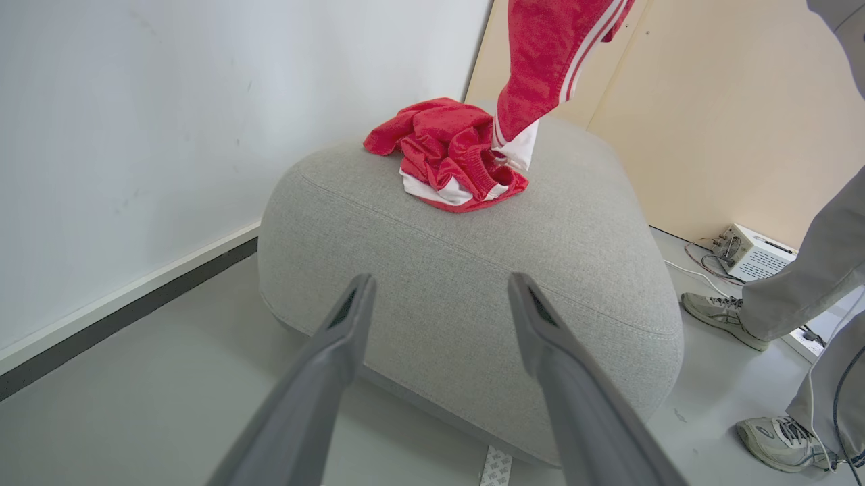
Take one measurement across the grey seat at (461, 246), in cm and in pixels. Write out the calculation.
True size ~ 51.7 cm
Endpoints: (303, 159), (679, 367)
Size in pixels = sqrt((679 - 303)**2 + (367 - 159)**2) = 430 px
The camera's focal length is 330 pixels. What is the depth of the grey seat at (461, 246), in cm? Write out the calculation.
Depth = focal length * true size / size in pixels = 330 * 51.7 / 430 = 39.7 cm
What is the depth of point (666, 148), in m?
1.42
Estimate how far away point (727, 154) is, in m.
1.36
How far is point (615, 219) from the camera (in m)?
0.47
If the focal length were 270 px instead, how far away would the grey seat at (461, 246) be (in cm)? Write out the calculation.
Depth = focal length * true size / size in pixels = 270 * 51.7 / 430 = 32.5 cm
